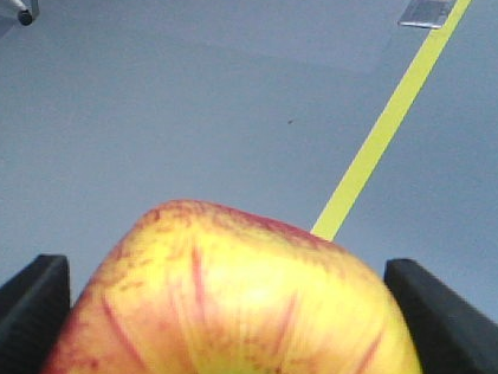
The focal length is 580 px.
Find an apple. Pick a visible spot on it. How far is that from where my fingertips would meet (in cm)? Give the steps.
Where the fingertips would meet: at (230, 297), depth ≈ 12.0 cm
Apple: at (226, 331), depth ≈ 9.2 cm
Forward = object depth - fingertip depth = 9.2 - 12.0 = -2.8 cm
Right of the fingertips ≈ -0.1 cm
Down from the fingertips ≈ -0.2 cm
Straight-line distance = √(forward² + right² + down²) = √((-2.8)² + (-0.1)² + (-0.2)²) = 2.8 cm
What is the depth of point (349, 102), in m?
1.532
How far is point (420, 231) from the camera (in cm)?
123.4
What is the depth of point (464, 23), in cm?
156.0
